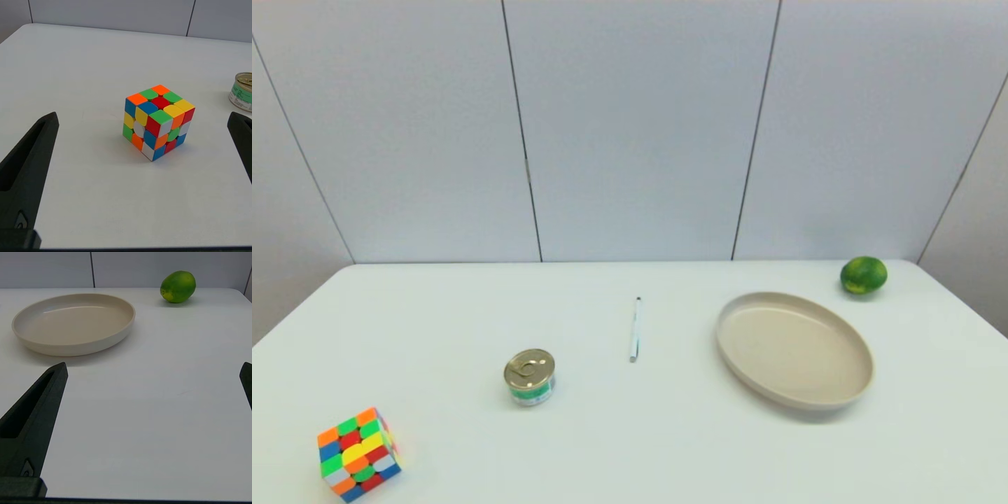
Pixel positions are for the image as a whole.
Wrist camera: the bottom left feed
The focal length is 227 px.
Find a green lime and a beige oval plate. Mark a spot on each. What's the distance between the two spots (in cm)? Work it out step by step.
Green lime: at (177, 287), depth: about 45.4 cm
Beige oval plate: at (74, 323), depth: about 41.1 cm
Difference across the image: about 21.5 cm
Depth difference = 45.4 - 41.1 = 4.3 cm
Distance = sqrt(difference across the image^2 + depth difference^2) = sqrt(21.5^2 + 4.3^2) = 21.9 cm
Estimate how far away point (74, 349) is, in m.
0.309
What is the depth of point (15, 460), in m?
0.073
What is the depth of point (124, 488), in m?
0.183
